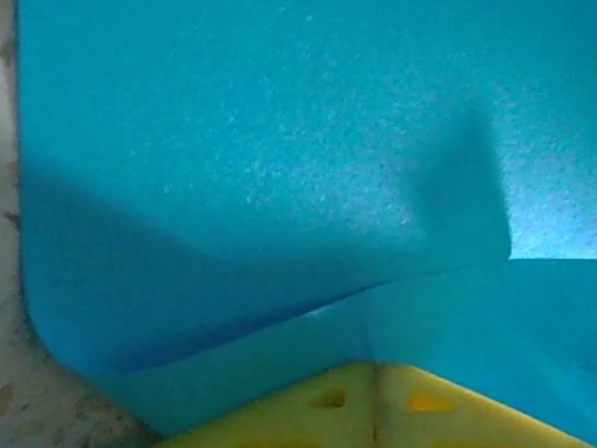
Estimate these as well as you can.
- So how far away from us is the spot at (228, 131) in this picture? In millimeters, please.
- 76 millimeters.
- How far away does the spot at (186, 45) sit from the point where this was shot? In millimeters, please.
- 69 millimeters.
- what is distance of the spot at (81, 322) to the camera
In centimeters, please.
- 7.0 centimeters.
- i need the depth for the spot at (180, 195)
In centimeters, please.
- 7.4 centimeters.
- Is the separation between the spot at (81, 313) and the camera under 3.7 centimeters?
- No.
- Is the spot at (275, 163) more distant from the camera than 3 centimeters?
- Yes.
